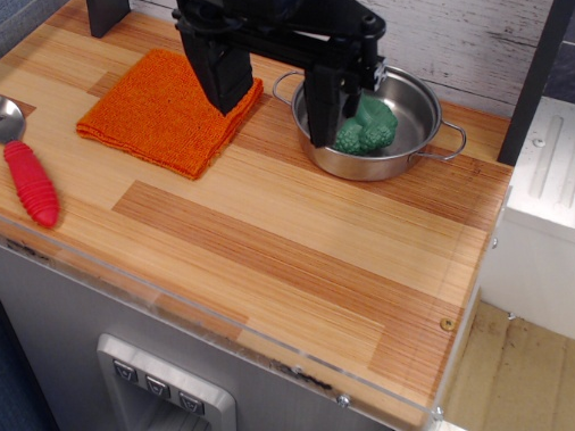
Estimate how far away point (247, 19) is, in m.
0.271
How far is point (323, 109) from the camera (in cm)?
28.2
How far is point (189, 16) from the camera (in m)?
0.302
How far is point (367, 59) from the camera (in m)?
0.264
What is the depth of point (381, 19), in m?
0.256
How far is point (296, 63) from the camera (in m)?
0.287
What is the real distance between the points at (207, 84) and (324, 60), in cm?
7.0
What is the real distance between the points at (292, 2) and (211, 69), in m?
0.057
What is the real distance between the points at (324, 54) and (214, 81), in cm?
6.3
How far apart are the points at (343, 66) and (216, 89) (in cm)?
7.3
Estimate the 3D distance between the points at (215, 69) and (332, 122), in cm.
6.1
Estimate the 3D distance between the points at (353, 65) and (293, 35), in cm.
3.2
